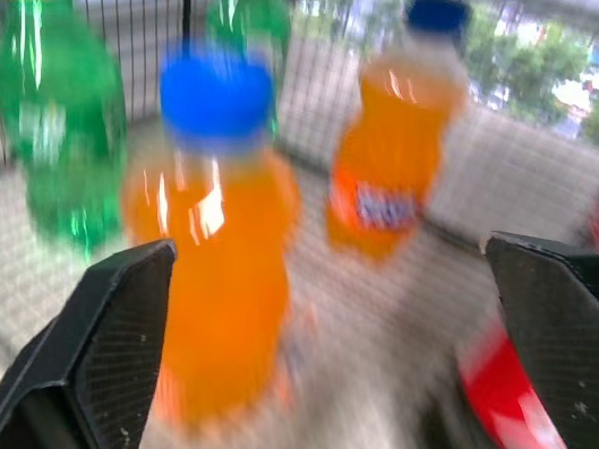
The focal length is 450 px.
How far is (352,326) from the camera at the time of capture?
0.258 metres

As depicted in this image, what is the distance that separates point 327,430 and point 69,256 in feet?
0.593

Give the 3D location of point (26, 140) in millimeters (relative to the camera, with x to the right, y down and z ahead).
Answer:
(-135, -41, 213)

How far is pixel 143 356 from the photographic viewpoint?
0.257 feet

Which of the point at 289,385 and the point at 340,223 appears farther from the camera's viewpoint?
the point at 340,223

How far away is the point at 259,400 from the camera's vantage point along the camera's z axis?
0.210m

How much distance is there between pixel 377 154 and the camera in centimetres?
24.6

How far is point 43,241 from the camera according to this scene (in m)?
0.269

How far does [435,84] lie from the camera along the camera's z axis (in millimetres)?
232

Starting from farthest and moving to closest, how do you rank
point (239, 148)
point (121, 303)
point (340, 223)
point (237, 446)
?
point (340, 223), point (237, 446), point (239, 148), point (121, 303)

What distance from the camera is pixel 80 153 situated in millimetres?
224

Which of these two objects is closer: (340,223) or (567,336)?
(567,336)

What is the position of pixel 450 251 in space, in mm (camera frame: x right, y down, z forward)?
(107, 19, 323)

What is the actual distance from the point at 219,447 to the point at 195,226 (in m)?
0.114

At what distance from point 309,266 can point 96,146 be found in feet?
0.475

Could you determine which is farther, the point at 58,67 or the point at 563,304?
the point at 58,67

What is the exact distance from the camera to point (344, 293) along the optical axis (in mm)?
276

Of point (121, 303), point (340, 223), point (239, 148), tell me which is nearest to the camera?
point (121, 303)

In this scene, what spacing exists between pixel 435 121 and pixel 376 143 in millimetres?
33

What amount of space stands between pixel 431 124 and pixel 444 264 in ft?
0.362

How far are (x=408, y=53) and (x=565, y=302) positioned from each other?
183 mm

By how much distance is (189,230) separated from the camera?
12.9 centimetres

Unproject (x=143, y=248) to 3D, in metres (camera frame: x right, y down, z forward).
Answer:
(-0.031, 0.005, 0.089)
